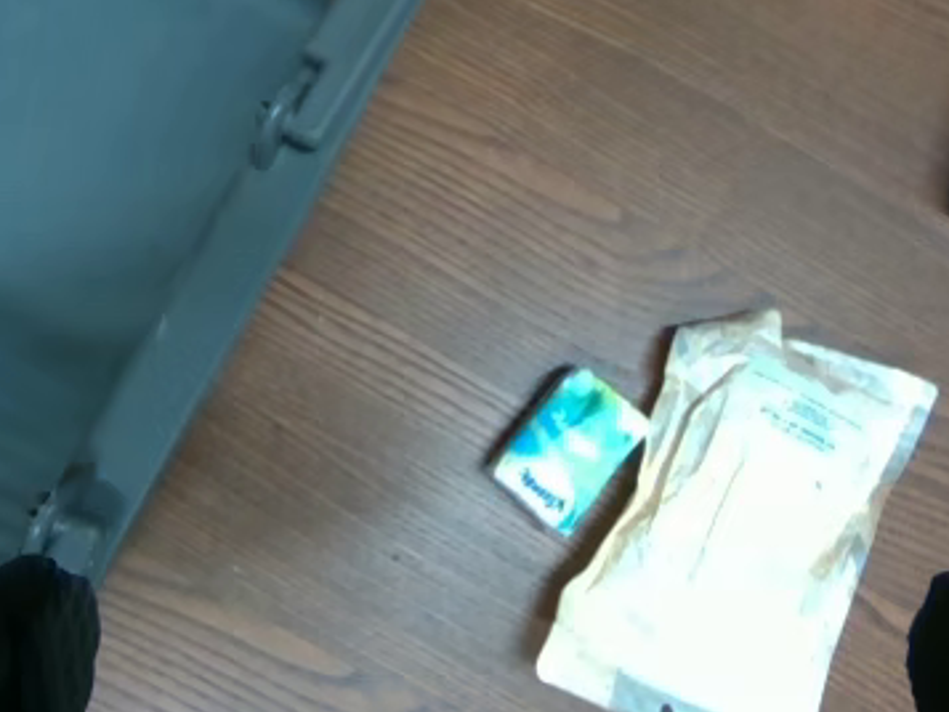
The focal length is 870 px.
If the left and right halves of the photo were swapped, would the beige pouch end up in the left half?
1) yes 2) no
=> 1
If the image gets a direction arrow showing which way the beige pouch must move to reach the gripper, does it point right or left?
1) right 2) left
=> 2
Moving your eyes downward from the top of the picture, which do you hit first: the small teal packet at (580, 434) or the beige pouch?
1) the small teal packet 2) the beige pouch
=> 1
